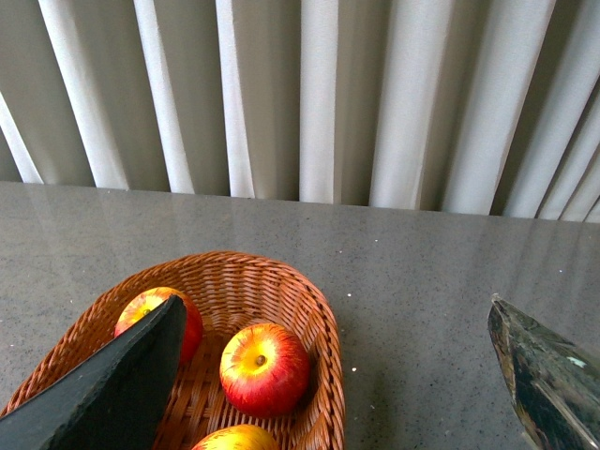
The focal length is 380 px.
is the spot at (138, 196) further away than 30 cm from cam
True or false?
True.
camera to the spot at (457, 141) distance pls
Round it.
Its depth is about 61 cm.
Which is farther from the spot the photo was taken from, the spot at (155, 324) or the spot at (219, 166)?
The farther one is the spot at (219, 166).
depth from camera for the spot at (435, 291)
Round it.
48 cm.
How far is the spot at (33, 148) from where the picture was taken? Round it.
It's 68 cm away.
Does the spot at (271, 89) fall at a range of less than 26 cm from the camera? True or false?
False.
Calculate the distance from the spot at (219, 166) to the spot at (155, 324). Round it.
Approximately 65 cm.
